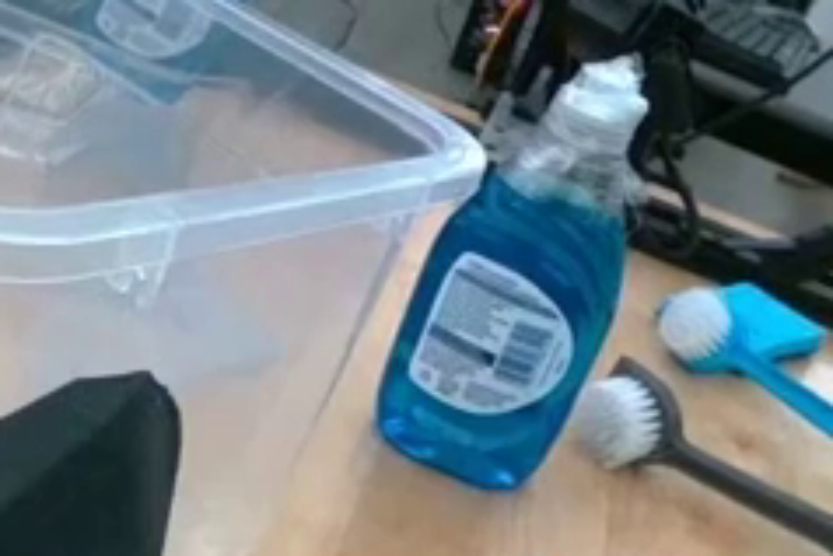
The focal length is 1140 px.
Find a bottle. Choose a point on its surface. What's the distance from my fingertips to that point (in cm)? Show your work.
Where the fingertips would meet: pixel (540, 386), depth: about 11.0 cm
Bottle: pixel (516, 295), depth: about 40.7 cm
Forward = object depth - fingertip depth = 40.7 - 11.0 = 29.7 cm
Right of the fingertips: about 1.9 cm
Down from the fingertips: about 2.0 cm
Distance = sqrt(forward^2 + right^2 + down^2) = sqrt(29.7^2 + 1.9^2 + 2.0^2) = 29.8 cm
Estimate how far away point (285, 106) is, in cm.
34.7
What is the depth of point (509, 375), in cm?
41.7
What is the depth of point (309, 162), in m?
0.343
